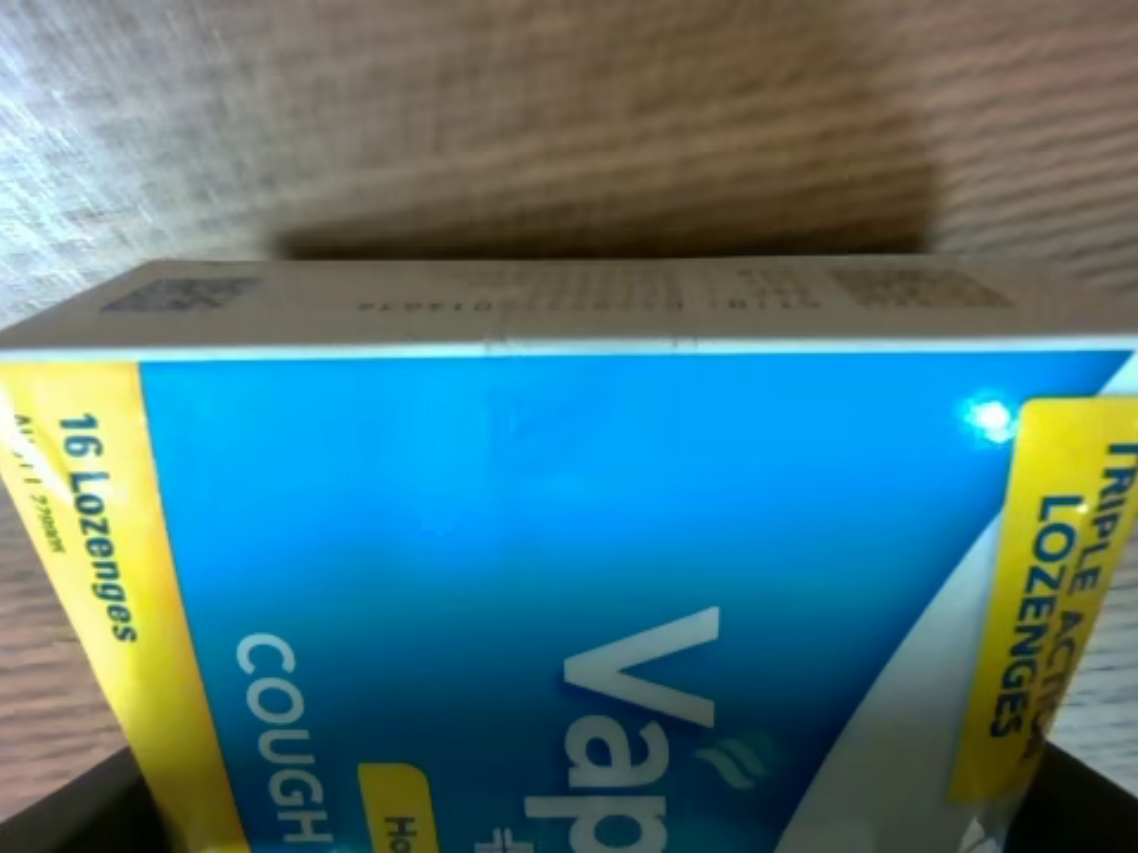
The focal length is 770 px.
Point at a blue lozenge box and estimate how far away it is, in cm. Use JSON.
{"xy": [570, 555], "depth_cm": 5.6}
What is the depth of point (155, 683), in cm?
6.0
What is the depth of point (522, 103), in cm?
7.4
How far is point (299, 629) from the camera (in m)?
0.058
